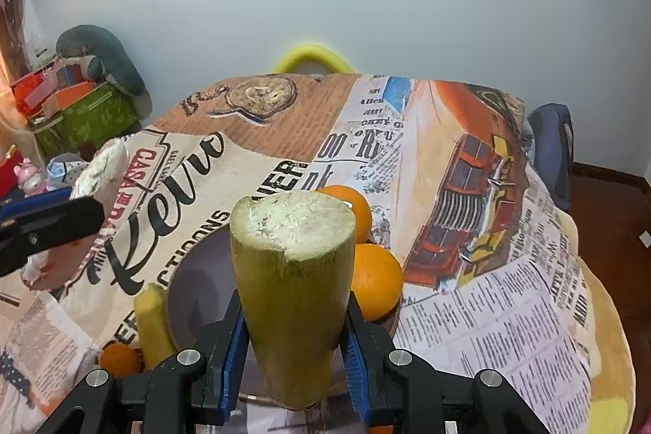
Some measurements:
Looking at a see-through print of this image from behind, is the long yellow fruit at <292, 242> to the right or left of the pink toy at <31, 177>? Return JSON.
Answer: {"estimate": "left"}
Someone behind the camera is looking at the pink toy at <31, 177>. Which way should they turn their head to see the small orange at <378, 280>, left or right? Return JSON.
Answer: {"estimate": "right"}
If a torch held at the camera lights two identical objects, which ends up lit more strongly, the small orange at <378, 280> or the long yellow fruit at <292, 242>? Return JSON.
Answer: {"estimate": "the long yellow fruit"}
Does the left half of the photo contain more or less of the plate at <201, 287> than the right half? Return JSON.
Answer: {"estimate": "more"}
